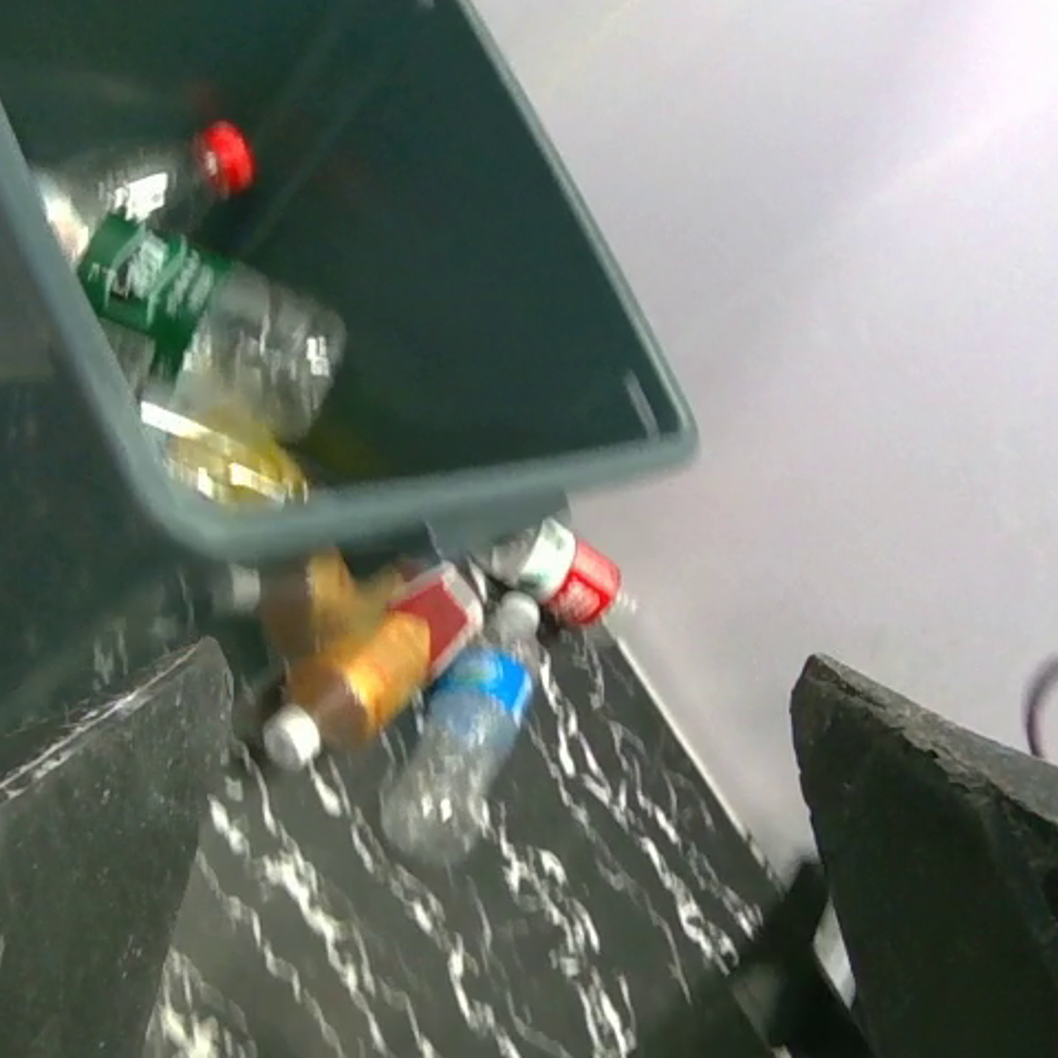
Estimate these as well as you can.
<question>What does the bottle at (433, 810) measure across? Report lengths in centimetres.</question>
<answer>Close to 6.4 cm.</answer>
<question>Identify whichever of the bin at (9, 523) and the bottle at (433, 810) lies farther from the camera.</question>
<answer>The bottle is farther.</answer>
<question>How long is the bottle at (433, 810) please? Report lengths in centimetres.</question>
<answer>It measures roughly 21.2 cm.</answer>
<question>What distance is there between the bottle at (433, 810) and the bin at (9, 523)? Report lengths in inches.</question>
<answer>My estimate is 15.6 in.</answer>
